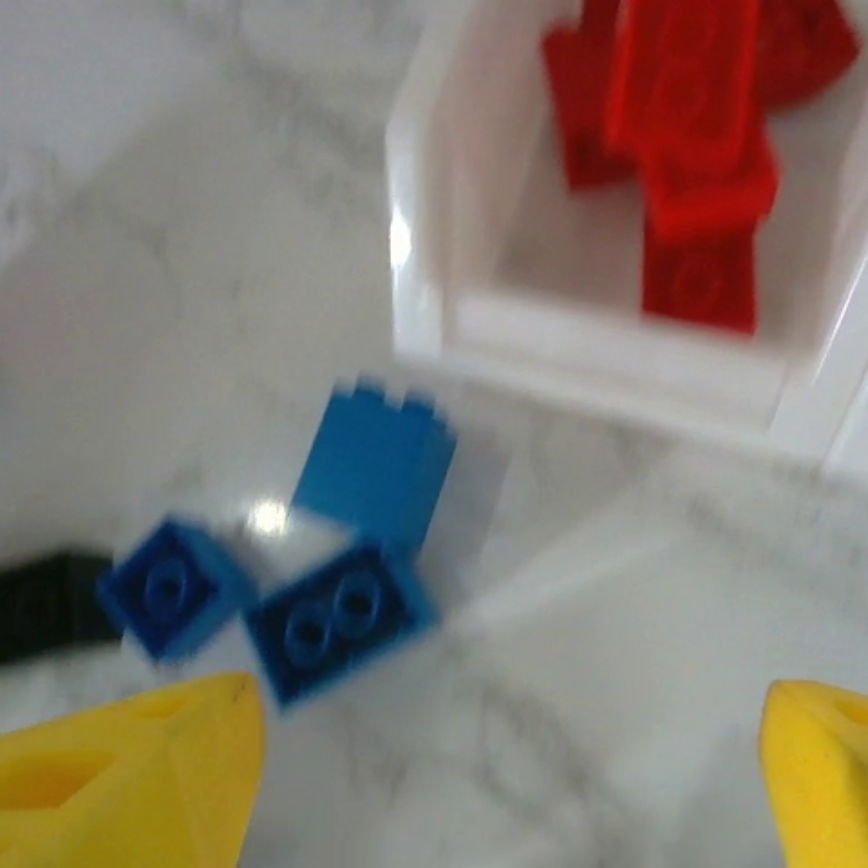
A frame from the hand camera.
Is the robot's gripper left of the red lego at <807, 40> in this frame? Yep
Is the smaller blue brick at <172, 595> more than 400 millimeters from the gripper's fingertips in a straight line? Nope
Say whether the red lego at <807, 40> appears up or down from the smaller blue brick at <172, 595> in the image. Up
